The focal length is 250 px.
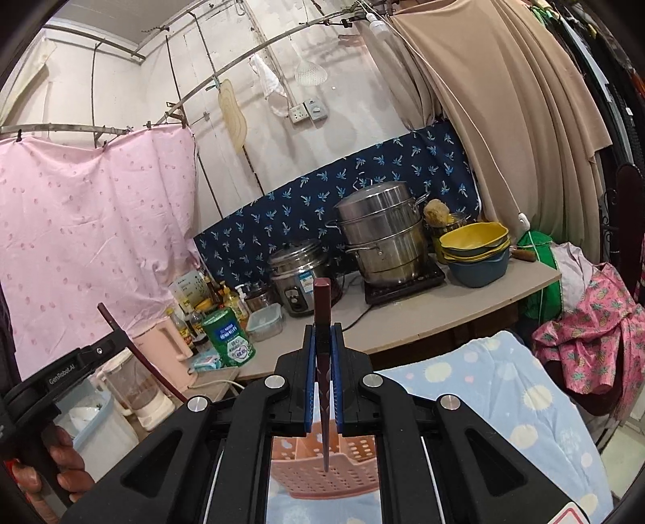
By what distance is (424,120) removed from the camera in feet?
3.057

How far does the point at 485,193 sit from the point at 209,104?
4.901 feet

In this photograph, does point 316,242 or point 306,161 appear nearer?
point 316,242

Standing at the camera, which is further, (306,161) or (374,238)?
(306,161)

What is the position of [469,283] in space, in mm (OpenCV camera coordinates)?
(440, 38, 669)

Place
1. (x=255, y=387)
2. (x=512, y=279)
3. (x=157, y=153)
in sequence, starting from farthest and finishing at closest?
1. (x=157, y=153)
2. (x=512, y=279)
3. (x=255, y=387)

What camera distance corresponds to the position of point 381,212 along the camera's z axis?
72.1 centimetres

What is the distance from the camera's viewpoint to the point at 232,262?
1285 millimetres

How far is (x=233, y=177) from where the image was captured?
122.6cm

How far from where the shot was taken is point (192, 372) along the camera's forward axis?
0.719m

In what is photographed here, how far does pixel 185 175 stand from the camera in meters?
1.141

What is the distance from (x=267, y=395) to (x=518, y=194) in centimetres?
117.2

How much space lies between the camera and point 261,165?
3.902 ft

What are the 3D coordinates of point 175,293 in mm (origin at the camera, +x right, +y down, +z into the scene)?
(-730, 112, 1077)

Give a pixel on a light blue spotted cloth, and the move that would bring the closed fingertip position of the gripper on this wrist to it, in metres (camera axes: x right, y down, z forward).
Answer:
[503, 387], offset (0.336, 0.183, 0.212)

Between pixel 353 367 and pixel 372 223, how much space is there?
27.27 inches

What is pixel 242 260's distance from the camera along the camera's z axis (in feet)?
4.175

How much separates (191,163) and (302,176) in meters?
0.678
